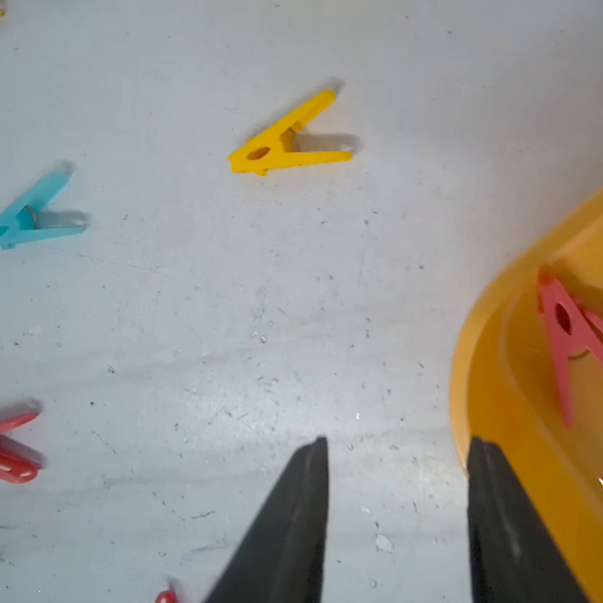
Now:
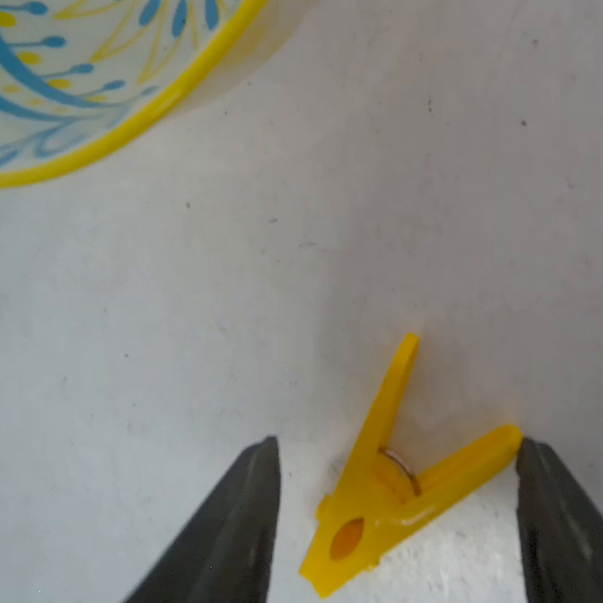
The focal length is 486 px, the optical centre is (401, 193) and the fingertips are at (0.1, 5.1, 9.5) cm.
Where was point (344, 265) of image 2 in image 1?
[303, 43]
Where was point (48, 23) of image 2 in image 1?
out of view
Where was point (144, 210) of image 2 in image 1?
out of view
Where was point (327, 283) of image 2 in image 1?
[291, 48]
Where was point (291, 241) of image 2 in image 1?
[282, 20]
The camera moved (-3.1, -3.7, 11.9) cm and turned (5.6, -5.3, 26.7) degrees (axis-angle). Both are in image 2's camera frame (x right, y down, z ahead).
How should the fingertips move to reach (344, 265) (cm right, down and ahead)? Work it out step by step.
Match in image 1: (303, 43)
Lens distortion: small, but non-square pixels can throw off triangulation
Estimated depth ~ 11.6 cm
Right of the camera = (x - centre x) * depth / focal length = (344 - 401) * 11.6 / 486 = -1.4 cm
Down from the camera = (y - centre y) * depth / focal length = (265 - 193) * 11.6 / 486 = 1.7 cm
From the fingertips = (right, down, depth) - fingertips = (-1.4, 1.7, 11.6) - (0.1, 5.1, 9.5) = (-1.5, -3.4, 2.1) cm
Between the fingers? no
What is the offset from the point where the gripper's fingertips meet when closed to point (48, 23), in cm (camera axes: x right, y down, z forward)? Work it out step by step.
Match in image 1: out of view, so can't triangulate
Estimated depth ~ 12.0 cm
Right of the camera ~ -8.7 cm
Down from the camera ~ -3.9 cm
From the fingertips = (right, down, depth) - fingertips = (-8.7, -3.9, 12.0) - (0.1, 5.1, 9.5) = (-8.8, -9.0, 2.5) cm
Between the fingers? no
